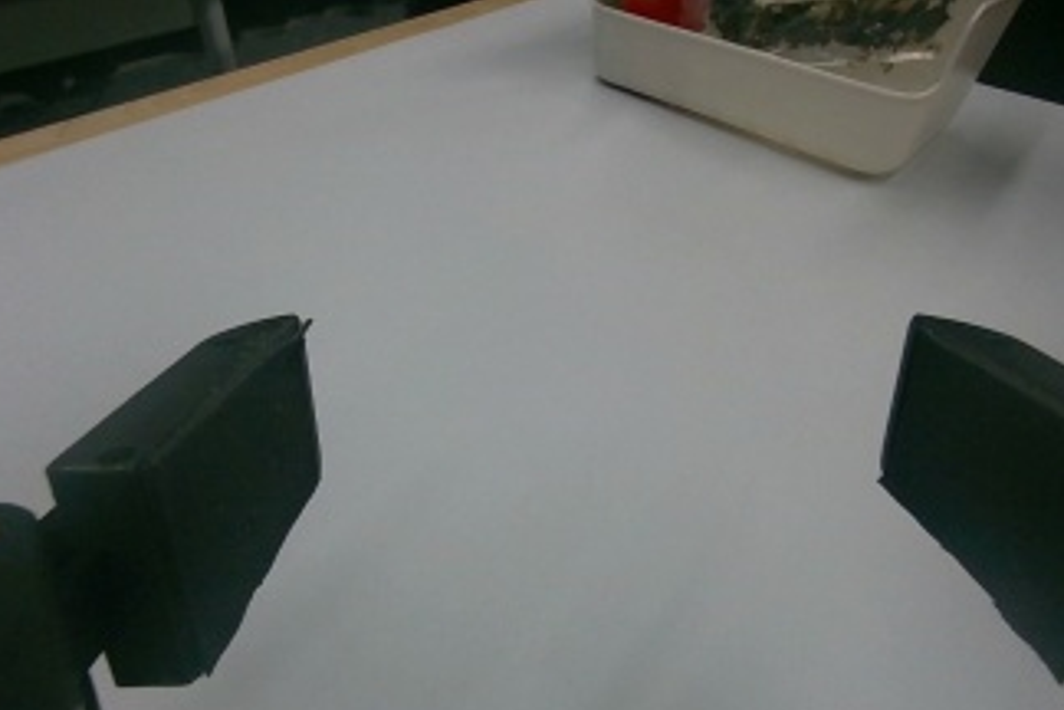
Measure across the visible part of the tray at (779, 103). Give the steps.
True span: about 21.4 cm
Edges: (612, 85), (970, 85)
Apparent span = 970 - 612 = 358 px
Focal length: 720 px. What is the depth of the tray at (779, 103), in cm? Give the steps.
Distance from the camera = focal length * true span / apparent span = 720 * 21.4 / 358 = 43.0 cm
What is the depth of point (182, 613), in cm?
6.7
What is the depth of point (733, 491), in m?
0.237
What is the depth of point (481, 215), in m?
0.350
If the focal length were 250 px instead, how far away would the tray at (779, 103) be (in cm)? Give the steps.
Distance from the camera = focal length * true span / apparent span = 250 * 21.4 / 358 = 14.9 cm
